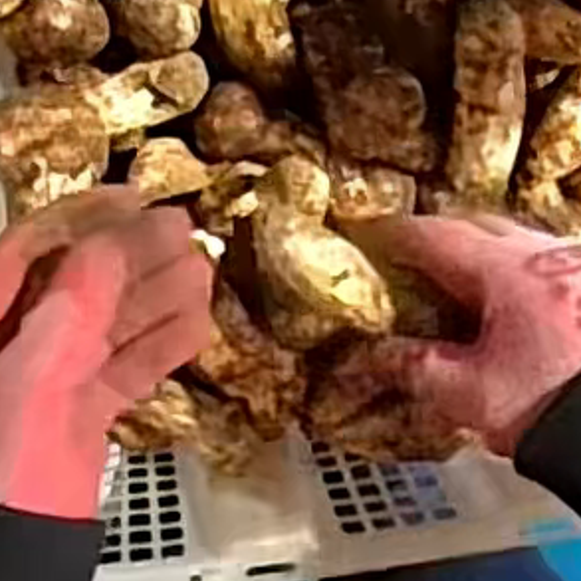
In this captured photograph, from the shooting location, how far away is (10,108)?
0.508 metres

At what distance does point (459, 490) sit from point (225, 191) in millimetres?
173

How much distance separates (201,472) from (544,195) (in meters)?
0.206

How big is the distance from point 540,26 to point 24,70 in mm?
266

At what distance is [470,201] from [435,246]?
118mm

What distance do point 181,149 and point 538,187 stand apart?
0.544 feet

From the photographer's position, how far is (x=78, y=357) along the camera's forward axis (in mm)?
366

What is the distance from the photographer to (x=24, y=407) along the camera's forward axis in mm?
350

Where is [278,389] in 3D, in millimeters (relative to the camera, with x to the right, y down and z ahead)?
(-6, 46, 569)

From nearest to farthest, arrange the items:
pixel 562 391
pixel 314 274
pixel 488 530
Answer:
pixel 562 391, pixel 314 274, pixel 488 530

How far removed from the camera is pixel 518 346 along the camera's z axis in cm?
42.6

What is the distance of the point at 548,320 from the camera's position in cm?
42.0

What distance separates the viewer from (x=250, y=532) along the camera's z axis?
540 mm

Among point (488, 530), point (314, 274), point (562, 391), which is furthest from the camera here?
point (488, 530)

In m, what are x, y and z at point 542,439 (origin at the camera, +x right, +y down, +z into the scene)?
(0.085, 0.050, 0.424)

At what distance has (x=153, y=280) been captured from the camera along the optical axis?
412 millimetres

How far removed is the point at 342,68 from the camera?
0.546m

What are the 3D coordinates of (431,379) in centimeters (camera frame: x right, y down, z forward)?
(5.1, 3.2, 44.9)

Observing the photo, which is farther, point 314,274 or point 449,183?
point 449,183

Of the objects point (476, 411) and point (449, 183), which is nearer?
point (476, 411)

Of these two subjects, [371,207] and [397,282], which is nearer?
[397,282]

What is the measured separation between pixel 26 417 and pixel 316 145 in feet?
0.789

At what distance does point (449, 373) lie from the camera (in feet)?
1.457
